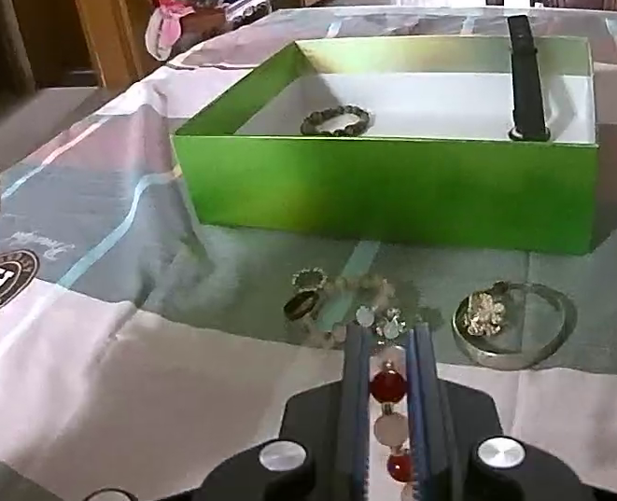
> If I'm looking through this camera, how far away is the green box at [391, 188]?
13.2 inches
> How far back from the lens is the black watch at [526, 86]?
16.1 inches
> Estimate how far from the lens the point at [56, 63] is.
149.8 inches
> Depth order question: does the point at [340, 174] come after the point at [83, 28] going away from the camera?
Nope
